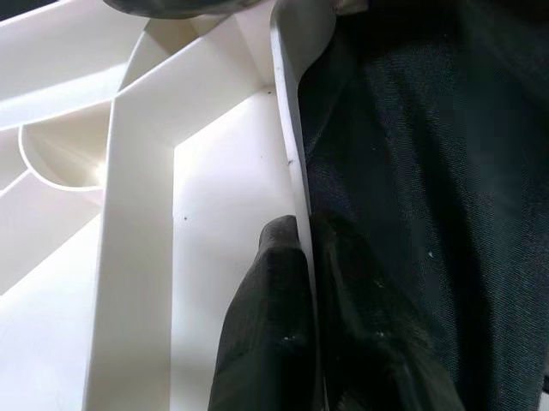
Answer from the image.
Query: I want to know how far pixel (x=349, y=116) is from the camera. Measure in m.
Result: 0.120
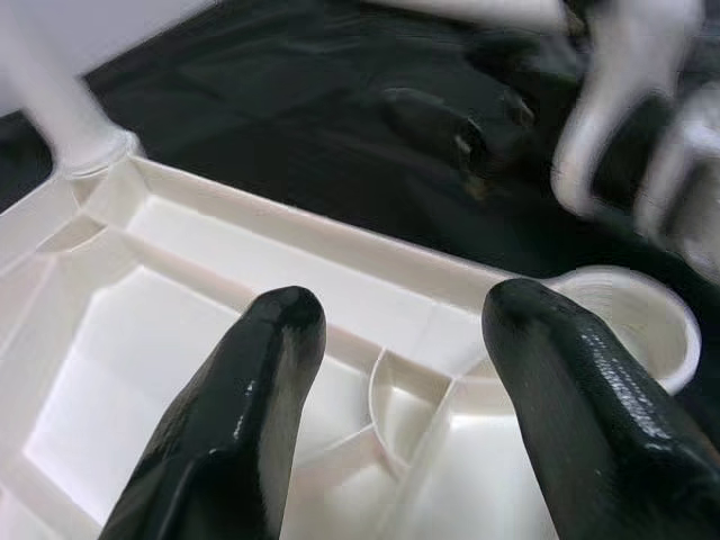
Query: I want to know how far pixel (x=663, y=145) is from the camera. Measure in m.
Result: 0.169
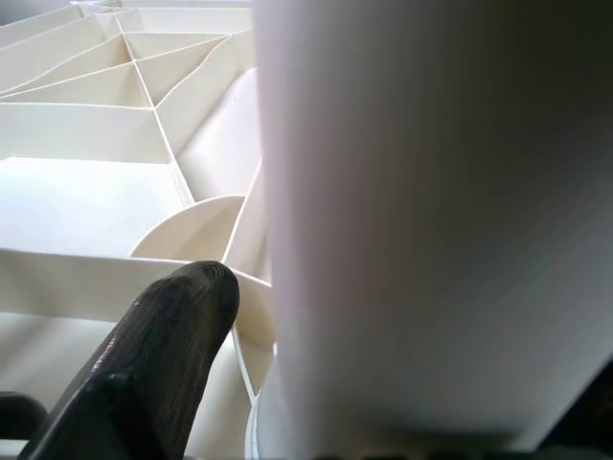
Query: I want to know how far pixel (x=312, y=224) is from the camera. Measure in m.
Result: 0.063
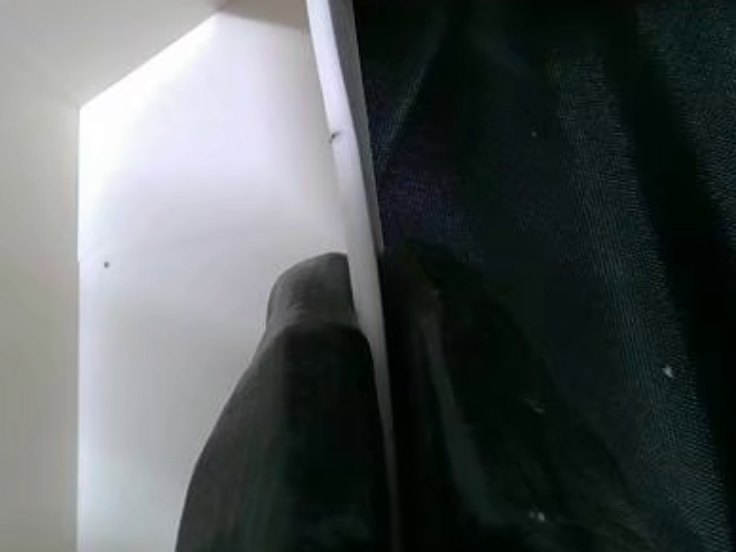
Query: I want to know how far pixel (x=568, y=36) is from the camera. Measure in m.
Result: 0.114
